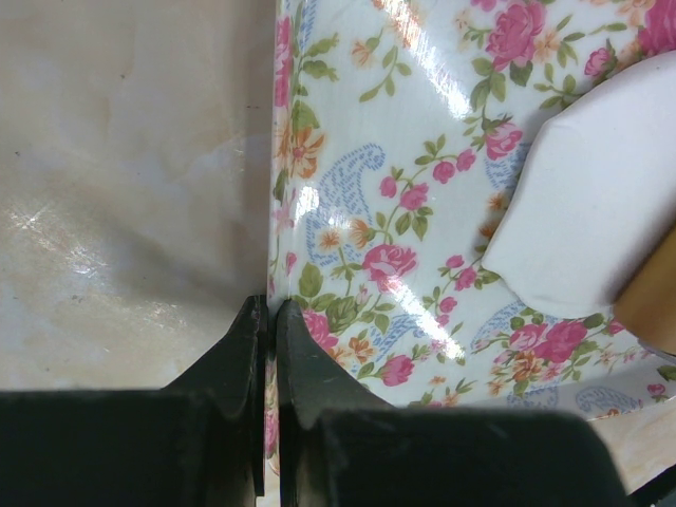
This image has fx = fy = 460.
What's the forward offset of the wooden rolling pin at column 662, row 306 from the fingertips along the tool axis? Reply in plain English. Counting only the direction the gripper points, the wooden rolling pin at column 662, row 306 is ahead of the jaw tips by 1.1 centimetres.
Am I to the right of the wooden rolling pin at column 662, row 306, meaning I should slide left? No.
